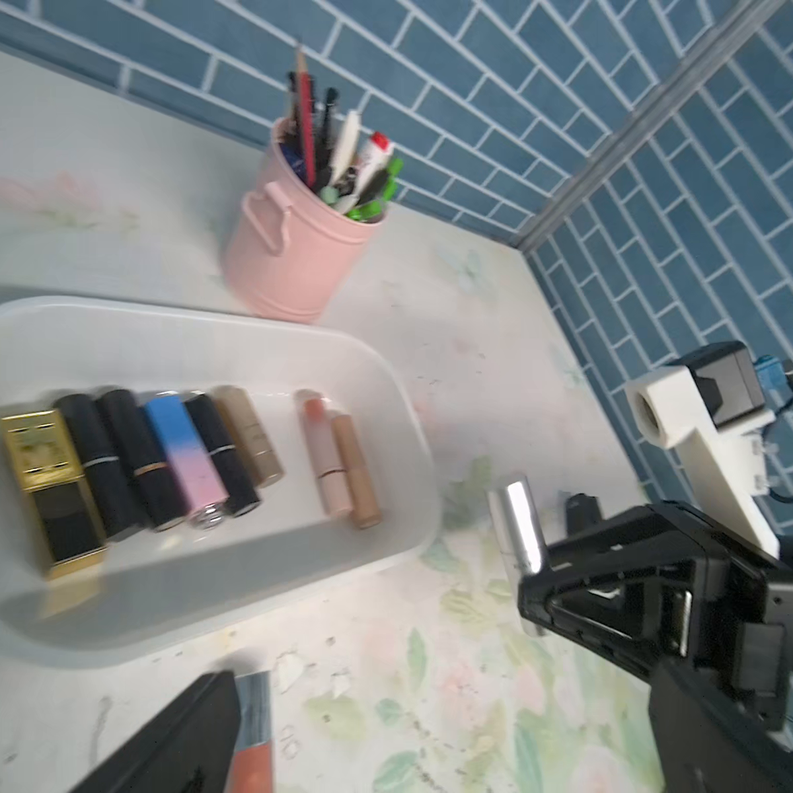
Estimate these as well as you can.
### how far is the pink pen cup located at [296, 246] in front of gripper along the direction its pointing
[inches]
Still 11 inches.

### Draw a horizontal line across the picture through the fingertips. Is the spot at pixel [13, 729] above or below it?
In the picture, the spot at pixel [13, 729] is below the fingertips.

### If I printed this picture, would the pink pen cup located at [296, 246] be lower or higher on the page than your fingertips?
In the picture, the pink pen cup located at [296, 246] appears higher than the fingertips.

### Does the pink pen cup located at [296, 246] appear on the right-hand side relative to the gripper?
No.

